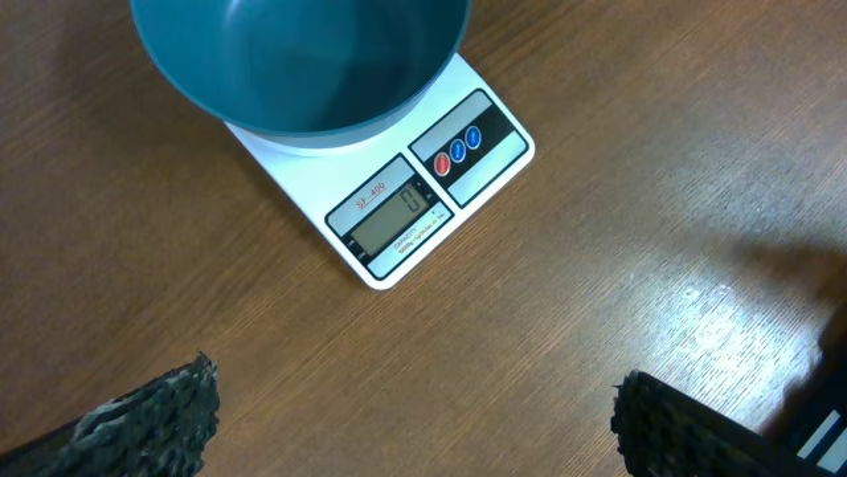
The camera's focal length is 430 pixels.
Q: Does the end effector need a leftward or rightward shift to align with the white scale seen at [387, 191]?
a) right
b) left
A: b
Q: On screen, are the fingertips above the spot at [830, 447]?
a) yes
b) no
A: a
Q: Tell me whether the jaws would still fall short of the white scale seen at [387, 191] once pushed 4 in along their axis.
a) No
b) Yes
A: b
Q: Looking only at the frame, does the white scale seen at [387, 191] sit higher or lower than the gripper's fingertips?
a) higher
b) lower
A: a
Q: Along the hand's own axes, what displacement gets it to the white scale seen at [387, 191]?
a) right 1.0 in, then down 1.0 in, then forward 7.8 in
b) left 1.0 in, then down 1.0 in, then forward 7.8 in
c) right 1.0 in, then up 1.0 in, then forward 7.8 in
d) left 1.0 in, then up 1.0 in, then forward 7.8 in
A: b
